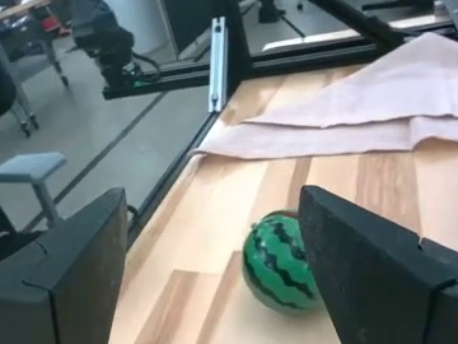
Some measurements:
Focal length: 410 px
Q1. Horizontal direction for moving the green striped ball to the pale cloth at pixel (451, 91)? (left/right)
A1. right

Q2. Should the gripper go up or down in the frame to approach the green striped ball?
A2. down

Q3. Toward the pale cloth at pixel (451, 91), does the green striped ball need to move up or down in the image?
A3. up

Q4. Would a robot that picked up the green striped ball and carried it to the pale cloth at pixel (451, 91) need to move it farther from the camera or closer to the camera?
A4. farther

